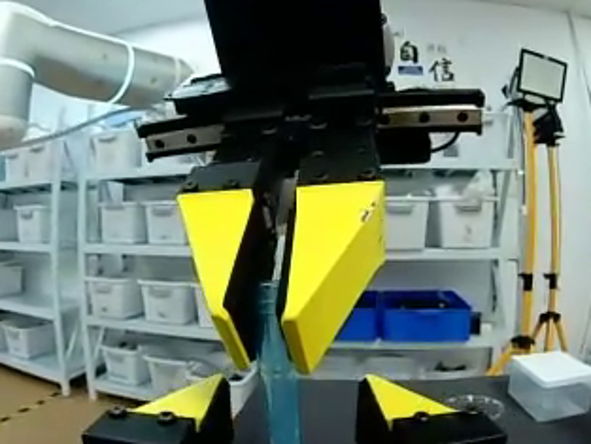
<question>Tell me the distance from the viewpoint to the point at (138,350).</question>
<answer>208cm.</answer>
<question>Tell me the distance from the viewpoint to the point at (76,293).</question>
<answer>256cm.</answer>
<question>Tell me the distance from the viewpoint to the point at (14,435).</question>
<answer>143cm.</answer>
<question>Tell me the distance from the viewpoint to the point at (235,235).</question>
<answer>9cm.</answer>
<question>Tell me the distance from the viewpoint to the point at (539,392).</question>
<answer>45cm.</answer>
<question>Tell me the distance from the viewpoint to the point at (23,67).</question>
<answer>38cm.</answer>
